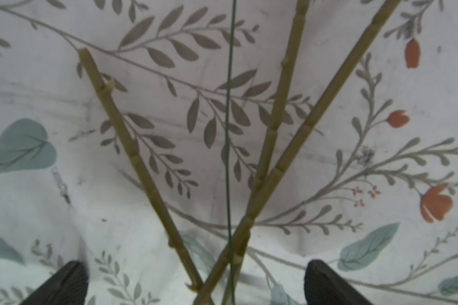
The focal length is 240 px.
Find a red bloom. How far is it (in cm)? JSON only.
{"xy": [436, 203], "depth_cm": 9.9}
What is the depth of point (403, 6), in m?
0.084
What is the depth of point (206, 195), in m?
0.094
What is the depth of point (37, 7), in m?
0.078
